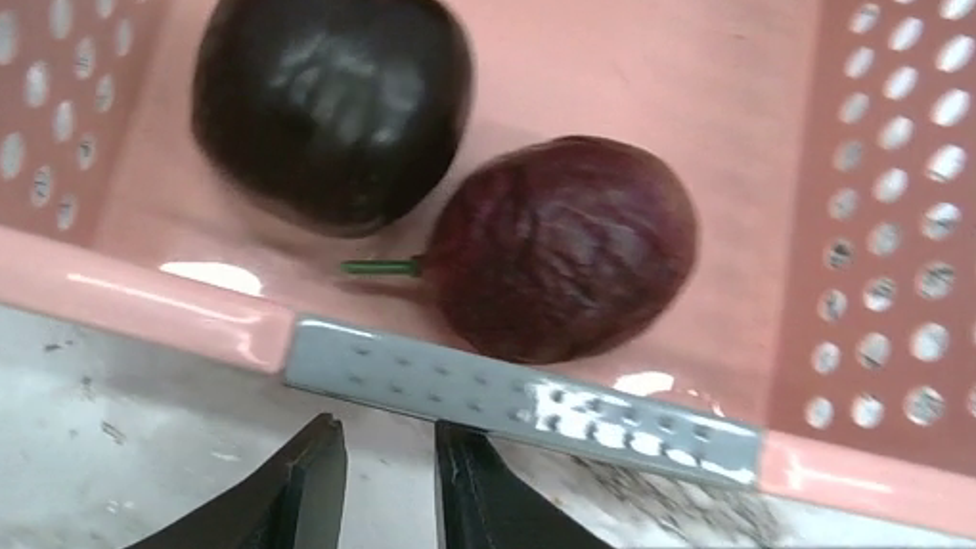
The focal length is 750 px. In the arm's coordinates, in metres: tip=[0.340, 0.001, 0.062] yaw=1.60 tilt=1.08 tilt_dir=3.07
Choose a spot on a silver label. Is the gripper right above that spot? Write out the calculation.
Silver label: at (517, 408)
Going straight down, the gripper lands at: (387, 428)
Gap right in the image ~ 0.014 m
Gap up in the image ~ 0.000 m
Image right, in the arm's axes = (cos(yaw), sin(yaw)) = (cos(1.60), sin(1.60)) = (-0.029, 1.000)
Image up, in the arm's axes = (-sin(yaw), cos(yaw)) = (-1.000, -0.029)
Move = gap right * image right + gap up * image up = 0.014 * (-0.029, 1.000) + 0.000 * (-1.000, -0.029) = (0.000, 0.014) m
Goal = tip + move = (0.340, 0.001) + (0.000, 0.014) = (0.340, 0.015) m
Length of the move = sqrt(0.000**2 + 0.014**2) = 0.014 m
Lined up (within 0.02 m)? 0.014 < 0.02, so yes
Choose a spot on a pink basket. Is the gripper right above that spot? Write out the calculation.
Pink basket: at (94, 293)
Going straight down, the gripper lands at: (387, 428)
Gap right in the image ~ -0.049 m
Gap up in the image ~ 0.016 m
Image right, in the arm's axes = (cos(yaw), sin(yaw)) = (cos(1.60), sin(1.60)) = (-0.029, 1.000)
Image up, in the arm's axes = (-sin(yaw), cos(yaw)) = (-1.000, -0.029)
Move = gap right * image right + gap up * image up = -0.049 * (-0.029, 1.000) + 0.016 * (-1.000, -0.029) = (-0.015, -0.049) m
Goal = tip + move = (0.340, 0.001) + (-0.015, -0.049) = (0.325, -0.048) m
Length of the move = sqrt((-0.015)**2 + (-0.049)**2) = 0.051 m
Lined up (within 0.02 m)? 0.051 >= 0.02, so no
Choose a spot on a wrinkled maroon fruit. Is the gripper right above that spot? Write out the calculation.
Wrinkled maroon fruit: at (565, 245)
Going straight down, the gripper lands at: (387, 428)
Gap right in the image ~ 0.035 m
Gap up in the image ~ 0.037 m
Image right, in the arm's axes = (cos(yaw), sin(yaw)) = (cos(1.60), sin(1.60)) = (-0.029, 1.000)
Image up, in the arm's axes = (-sin(yaw), cos(yaw)) = (-1.000, -0.029)
Move = gap right * image right + gap up * image up = 0.035 * (-0.029, 1.000) + 0.037 * (-1.000, -0.029) = (-0.038, 0.034) m
Goal = tip + move = (0.340, 0.001) + (-0.038, 0.034) = (0.302, 0.035) m
Length of the move = sqrt((-0.038)**2 + 0.034**2) = 0.051 m
Lined up (within 0.02 m)? 0.051 >= 0.02, so no
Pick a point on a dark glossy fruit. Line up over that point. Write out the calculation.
Dark glossy fruit: at (332, 81)
Going straight down, the gripper lands at: (387, 428)
Gap right in the image ~ -0.013 m
Gap up in the image ~ 0.067 m
Image right, in the arm's axes = (cos(yaw), sin(yaw)) = (cos(1.60), sin(1.60)) = (-0.029, 1.000)
Image up, in the arm's axes = (-sin(yaw), cos(yaw)) = (-1.000, -0.029)
Move = gap right * image right + gap up * image up = -0.013 * (-0.029, 1.000) + 0.067 * (-1.000, -0.029) = (-0.067, -0.015) m
Goal = tip + move = (0.340, 0.001) + (-0.067, -0.015) = (0.273, -0.014) m
Length of the move = sqrt((-0.067)**2 + (-0.015)**2) = 0.069 m
Lined up before the move (within 0.02 m)? 0.069 >= 0.02, so no
